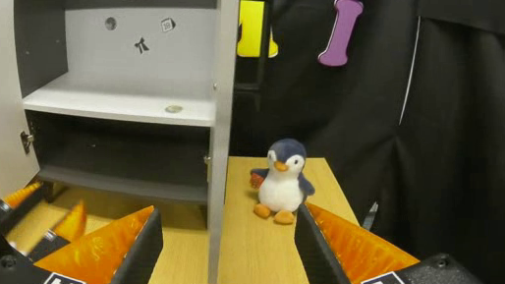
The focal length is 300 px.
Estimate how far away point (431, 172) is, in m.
0.964
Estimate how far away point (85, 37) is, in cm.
80.1
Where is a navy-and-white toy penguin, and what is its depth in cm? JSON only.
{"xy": [283, 180], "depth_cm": 70.2}
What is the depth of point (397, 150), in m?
1.213
